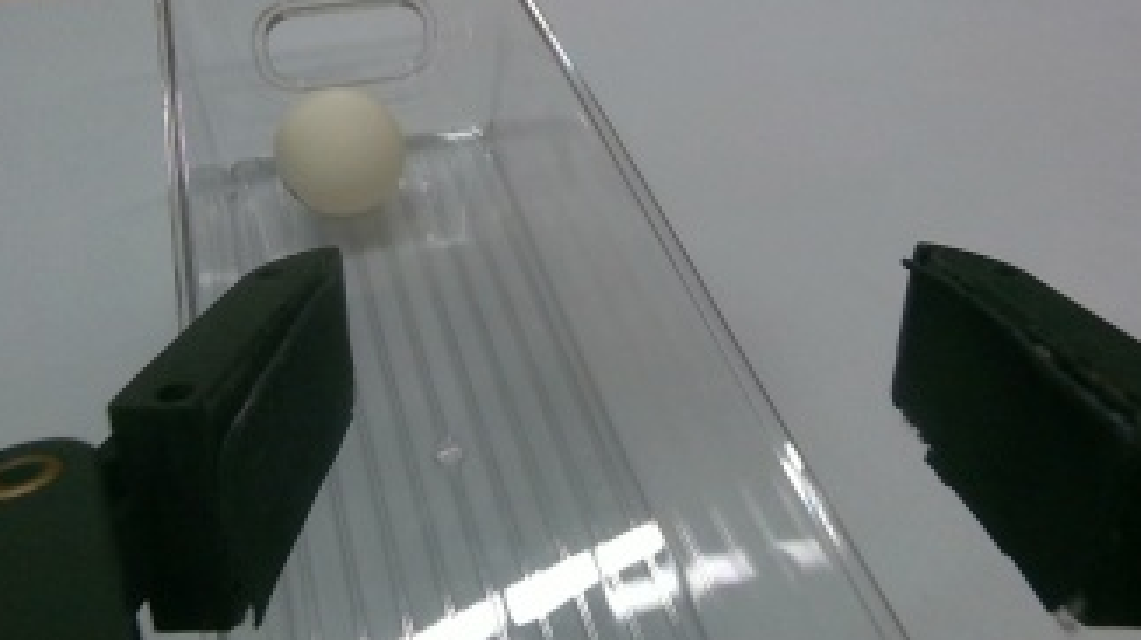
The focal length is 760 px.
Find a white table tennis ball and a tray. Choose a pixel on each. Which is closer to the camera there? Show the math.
White table tennis ball: at (341, 145), depth ≈ 23.3 cm
Tray: at (572, 515), depth ≈ 19.8 cm
Comparison: 19.8 < 23.3
Closer to the camera: tray
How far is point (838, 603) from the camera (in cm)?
18.9
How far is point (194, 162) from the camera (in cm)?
24.8
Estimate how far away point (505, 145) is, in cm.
28.1
